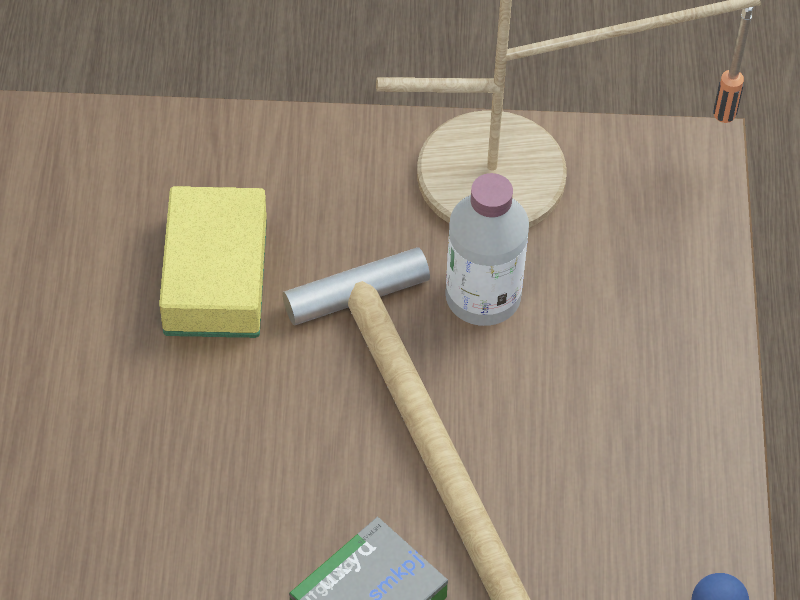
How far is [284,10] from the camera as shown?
3.046 meters

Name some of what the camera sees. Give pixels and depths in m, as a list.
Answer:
- screwdriver [733,76]: 1.674 m
- hammer [412,400]: 1.607 m

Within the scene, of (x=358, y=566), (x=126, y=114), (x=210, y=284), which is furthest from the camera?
(x=126, y=114)

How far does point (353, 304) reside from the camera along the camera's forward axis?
166.0 centimetres

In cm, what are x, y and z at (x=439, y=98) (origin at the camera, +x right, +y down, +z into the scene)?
(5.3, -27.0, 296.3)

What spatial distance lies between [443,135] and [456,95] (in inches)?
47.87

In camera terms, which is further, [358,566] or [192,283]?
[192,283]

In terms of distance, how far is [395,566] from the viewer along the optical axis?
60.11 inches

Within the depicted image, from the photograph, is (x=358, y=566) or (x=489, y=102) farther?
(x=489, y=102)

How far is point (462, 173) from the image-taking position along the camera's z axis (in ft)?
5.703

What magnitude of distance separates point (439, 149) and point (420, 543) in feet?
1.130

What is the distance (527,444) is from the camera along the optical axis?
5.305ft

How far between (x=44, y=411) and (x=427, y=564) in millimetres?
314

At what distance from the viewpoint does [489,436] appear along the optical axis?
1.620 metres

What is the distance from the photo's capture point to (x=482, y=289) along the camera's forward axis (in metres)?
1.635

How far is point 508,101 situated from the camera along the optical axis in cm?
296.2

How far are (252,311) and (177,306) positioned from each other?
55 mm

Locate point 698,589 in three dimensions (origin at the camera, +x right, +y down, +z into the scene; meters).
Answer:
(0.205, 0.199, 1.519)
